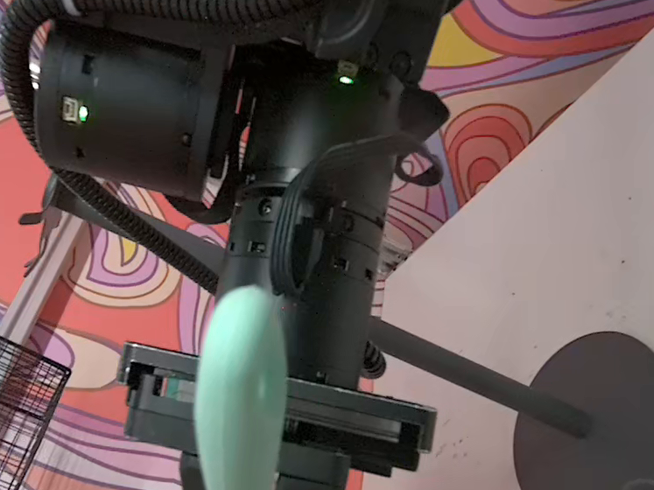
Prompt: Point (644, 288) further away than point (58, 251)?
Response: No

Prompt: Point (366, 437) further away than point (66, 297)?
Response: No

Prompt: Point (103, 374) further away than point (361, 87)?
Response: Yes

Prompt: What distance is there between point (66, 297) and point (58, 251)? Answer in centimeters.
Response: 5.6

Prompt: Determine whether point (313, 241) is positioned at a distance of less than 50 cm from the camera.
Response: Yes

